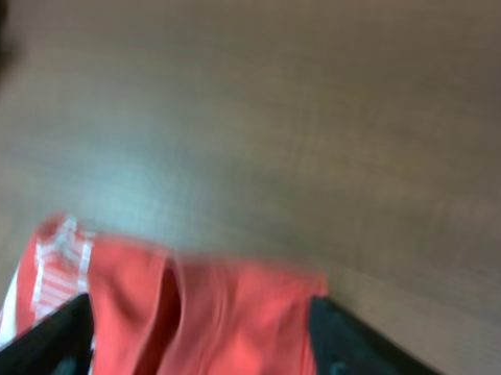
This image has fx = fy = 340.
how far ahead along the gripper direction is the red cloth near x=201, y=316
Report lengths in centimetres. Close to 7.8 cm.
